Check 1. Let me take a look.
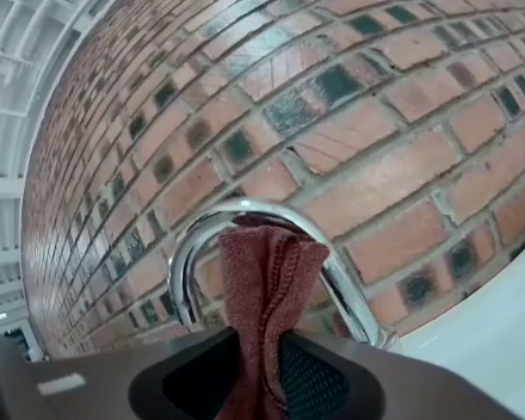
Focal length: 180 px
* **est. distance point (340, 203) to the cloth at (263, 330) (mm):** 144
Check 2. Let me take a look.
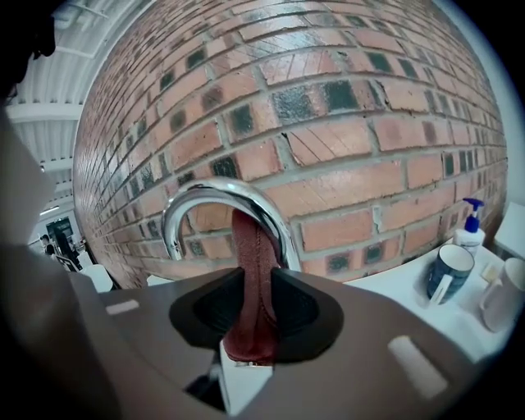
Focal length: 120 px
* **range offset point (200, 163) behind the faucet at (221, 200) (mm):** 84
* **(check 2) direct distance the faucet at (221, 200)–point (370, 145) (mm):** 195
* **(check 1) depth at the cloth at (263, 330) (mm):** 88
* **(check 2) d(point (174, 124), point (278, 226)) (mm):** 245
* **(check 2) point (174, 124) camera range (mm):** 169
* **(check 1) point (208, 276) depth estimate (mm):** 226
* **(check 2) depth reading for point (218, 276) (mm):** 83
